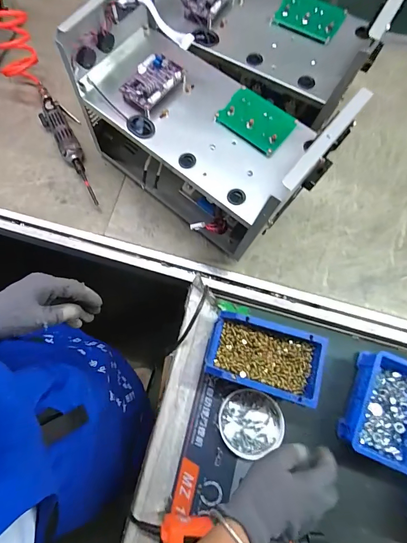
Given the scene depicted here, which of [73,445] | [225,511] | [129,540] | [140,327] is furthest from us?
[140,327]

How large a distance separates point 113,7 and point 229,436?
0.66 meters

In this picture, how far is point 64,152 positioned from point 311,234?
511 millimetres

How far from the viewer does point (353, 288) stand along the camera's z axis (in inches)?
25.36

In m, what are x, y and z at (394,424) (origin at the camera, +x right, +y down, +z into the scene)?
(0.281, 0.231, 0.560)

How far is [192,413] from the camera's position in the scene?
545 mm

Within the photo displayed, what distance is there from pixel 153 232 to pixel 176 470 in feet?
1.33

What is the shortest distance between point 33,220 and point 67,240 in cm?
8.4

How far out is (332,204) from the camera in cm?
67.3

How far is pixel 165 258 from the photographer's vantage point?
62.3 centimetres

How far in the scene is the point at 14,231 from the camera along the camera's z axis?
60.1 cm

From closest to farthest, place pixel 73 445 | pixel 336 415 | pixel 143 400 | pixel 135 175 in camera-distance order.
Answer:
pixel 73 445, pixel 336 415, pixel 135 175, pixel 143 400

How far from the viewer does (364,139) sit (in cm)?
71.0

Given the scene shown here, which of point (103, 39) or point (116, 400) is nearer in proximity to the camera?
point (103, 39)

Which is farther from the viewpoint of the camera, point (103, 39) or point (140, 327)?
point (140, 327)

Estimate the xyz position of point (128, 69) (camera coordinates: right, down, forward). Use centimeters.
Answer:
(-13.3, -34.9, 52.9)

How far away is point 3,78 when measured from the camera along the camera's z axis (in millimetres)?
675

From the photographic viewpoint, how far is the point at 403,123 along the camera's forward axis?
73.1 cm

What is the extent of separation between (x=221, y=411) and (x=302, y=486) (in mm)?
176

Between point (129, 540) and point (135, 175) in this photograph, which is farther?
point (135, 175)

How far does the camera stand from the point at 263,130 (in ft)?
1.60

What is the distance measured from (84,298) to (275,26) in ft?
1.78

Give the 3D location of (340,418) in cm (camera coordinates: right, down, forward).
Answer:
(21.0, 23.1, 57.4)
